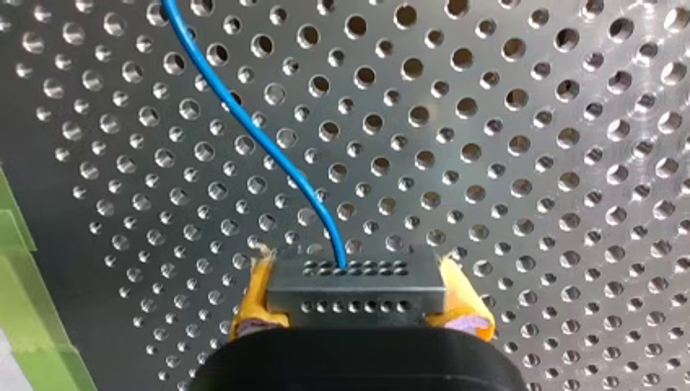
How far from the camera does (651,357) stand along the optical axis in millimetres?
255

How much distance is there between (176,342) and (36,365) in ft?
0.322

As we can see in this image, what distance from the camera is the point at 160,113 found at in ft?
0.734

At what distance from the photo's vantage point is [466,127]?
21.3 cm

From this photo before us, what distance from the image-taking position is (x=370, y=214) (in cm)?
23.6

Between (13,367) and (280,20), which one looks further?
(13,367)

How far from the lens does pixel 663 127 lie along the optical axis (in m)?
0.205

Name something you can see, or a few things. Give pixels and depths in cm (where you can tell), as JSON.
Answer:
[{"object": "blue cable", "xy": [244, 123]}, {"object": "connector", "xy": [355, 295], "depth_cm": 11.5}]

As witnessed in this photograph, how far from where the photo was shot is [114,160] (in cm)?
23.7

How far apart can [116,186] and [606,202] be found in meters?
0.233

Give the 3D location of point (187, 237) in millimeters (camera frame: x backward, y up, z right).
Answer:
(-252, -14, -82)

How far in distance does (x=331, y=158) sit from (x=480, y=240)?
0.082 metres

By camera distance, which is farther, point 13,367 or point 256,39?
point 13,367

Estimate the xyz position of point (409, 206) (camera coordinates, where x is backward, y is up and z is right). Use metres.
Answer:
(-0.232, 0.001, 0.029)

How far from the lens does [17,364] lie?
30.7cm

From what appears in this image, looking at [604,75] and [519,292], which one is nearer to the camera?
[604,75]

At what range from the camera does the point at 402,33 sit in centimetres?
19.9

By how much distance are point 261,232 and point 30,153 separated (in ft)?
0.387
